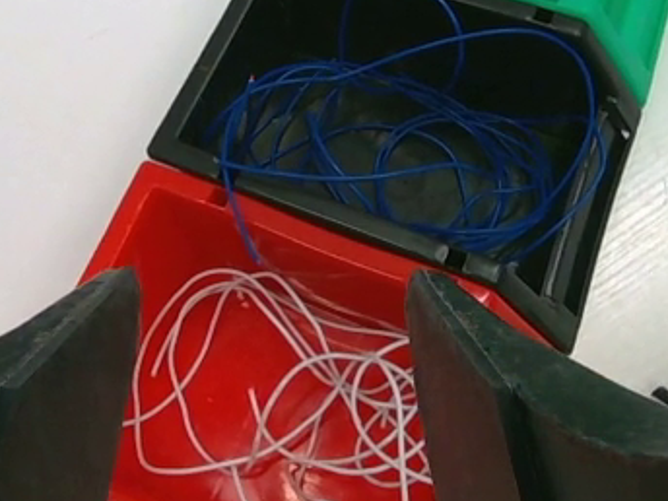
Could you estimate how much farther the point at (195, 111) is from the camera than the point at (16, 383)? Tell me briefly. -> About 8.2in further away.
Could you estimate how much farther the point at (195, 333) is from the camera than the point at (55, 428)? Tell me briefly. -> About 9.5in further away.
What depth does the camera see the point at (245, 395) at? Tell me briefly. -> Roughly 13.1in from the viewpoint.
How much distance separates the camera from the point at (167, 467)? Tell me briefly. -> The point at (167, 467) sits about 12.7in away.
The point at (241, 309): less than 6in from camera? -> no
Please determine how far apart the point at (245, 395) and the point at (241, 309) are. Tell me briefly. -> I get 1.5in.
How far do you reckon the point at (167, 467) is from the point at (16, 383)? Tell me briefly. -> About 9.8in, straight-line.
